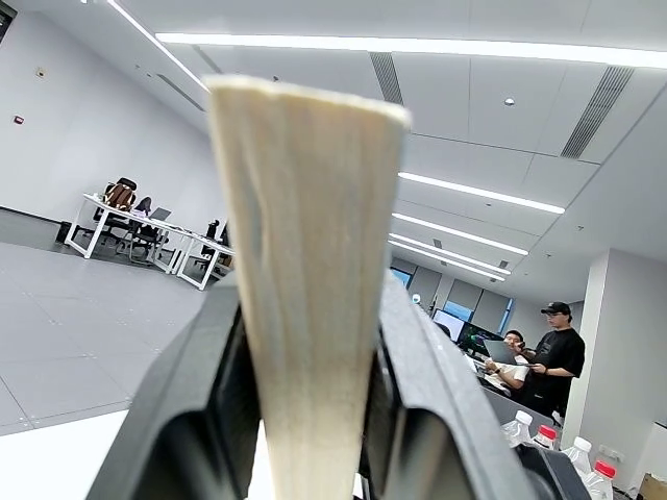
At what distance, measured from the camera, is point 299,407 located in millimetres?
68

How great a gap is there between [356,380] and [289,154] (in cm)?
4.6

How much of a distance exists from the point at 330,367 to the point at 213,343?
0.023 m

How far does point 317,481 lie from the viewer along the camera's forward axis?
0.081 metres

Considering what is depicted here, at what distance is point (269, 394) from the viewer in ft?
0.219

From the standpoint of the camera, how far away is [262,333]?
0.061 metres

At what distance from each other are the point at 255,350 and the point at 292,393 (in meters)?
0.013

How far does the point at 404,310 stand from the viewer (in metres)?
0.068

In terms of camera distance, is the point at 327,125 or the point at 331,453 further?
the point at 331,453

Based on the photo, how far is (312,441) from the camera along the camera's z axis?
73mm

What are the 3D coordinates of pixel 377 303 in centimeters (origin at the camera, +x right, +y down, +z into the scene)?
(0.9, 0.8, 5.9)

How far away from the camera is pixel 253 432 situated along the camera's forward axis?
0.070 metres

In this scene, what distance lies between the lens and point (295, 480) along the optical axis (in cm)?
8.1

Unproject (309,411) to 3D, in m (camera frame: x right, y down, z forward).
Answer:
(-0.004, 0.033, 0.068)

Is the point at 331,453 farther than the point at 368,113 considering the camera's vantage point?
Yes

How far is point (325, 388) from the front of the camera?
65mm

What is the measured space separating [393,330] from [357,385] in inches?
0.56

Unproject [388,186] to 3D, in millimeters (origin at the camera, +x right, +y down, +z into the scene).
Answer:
(10, -12, 52)

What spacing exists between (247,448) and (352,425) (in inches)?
0.90

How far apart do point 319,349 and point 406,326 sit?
0.060ft
